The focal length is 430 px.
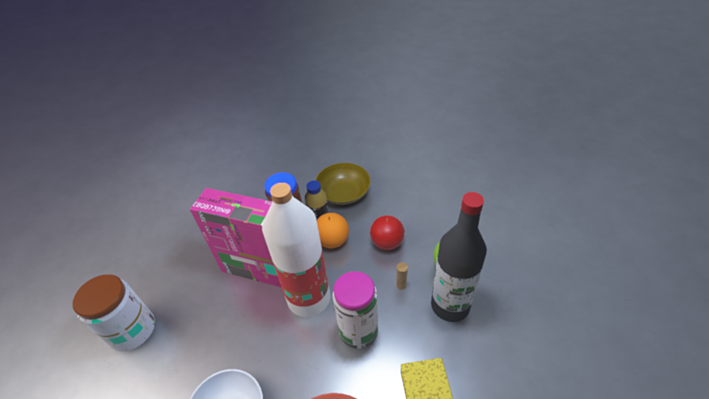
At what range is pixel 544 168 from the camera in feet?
3.52

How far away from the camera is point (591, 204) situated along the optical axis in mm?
982

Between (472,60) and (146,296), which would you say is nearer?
(146,296)

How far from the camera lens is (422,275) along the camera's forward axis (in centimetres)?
88.0

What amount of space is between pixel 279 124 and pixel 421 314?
714mm

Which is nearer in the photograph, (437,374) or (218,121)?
(437,374)

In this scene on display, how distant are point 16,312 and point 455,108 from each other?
1181mm

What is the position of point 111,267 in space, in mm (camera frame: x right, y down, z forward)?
(-535, 149, 939)

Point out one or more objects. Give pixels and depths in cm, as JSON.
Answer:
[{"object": "cylinder", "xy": [401, 275], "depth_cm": 82.3}, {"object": "box", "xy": [236, 233], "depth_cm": 77.7}, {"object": "bottle", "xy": [296, 252], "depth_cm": 67.8}]

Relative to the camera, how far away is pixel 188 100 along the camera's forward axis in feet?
4.51

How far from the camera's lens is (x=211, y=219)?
76.7 centimetres

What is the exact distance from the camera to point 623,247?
89.8cm

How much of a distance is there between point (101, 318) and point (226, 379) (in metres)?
0.23

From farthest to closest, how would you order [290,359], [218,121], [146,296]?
[218,121] > [146,296] > [290,359]

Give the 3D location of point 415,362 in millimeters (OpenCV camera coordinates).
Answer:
(105, 279, 726)

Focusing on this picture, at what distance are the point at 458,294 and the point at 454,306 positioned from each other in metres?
0.04

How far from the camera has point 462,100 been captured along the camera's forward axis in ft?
4.22

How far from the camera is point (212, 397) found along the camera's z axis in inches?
28.73
